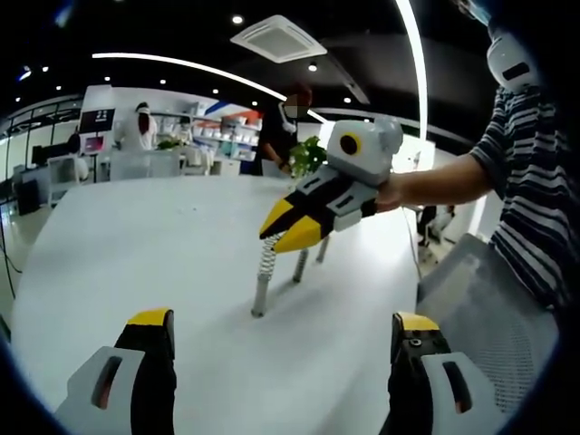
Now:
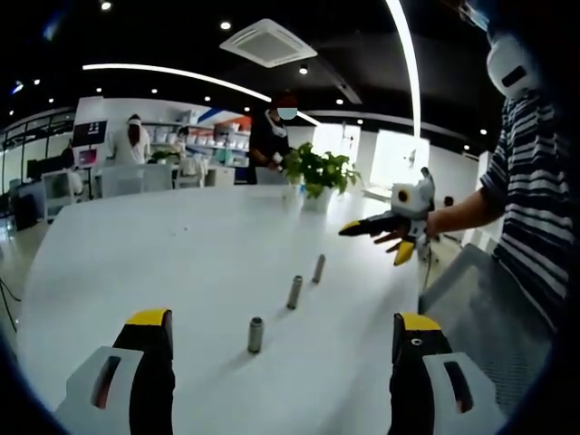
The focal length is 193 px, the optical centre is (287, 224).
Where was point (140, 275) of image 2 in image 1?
[148, 247]
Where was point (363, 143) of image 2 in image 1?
hidden
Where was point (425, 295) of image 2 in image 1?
[423, 283]
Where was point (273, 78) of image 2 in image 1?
[282, 74]
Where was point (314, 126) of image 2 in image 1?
[321, 123]
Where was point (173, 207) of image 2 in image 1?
[181, 192]
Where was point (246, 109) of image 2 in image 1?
[254, 103]
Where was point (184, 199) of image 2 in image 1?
[191, 185]
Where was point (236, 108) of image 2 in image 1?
[244, 102]
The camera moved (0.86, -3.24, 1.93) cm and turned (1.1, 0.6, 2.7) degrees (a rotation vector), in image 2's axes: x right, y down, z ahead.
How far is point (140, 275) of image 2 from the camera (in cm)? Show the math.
Same point in image 1: (148, 247)
Lens distortion: too large to triangulate
Estimated depth ~ 26.8 cm
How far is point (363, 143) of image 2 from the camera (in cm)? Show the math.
Same point in image 1: hidden, so can't triangulate
Estimated depth ~ 473.8 cm
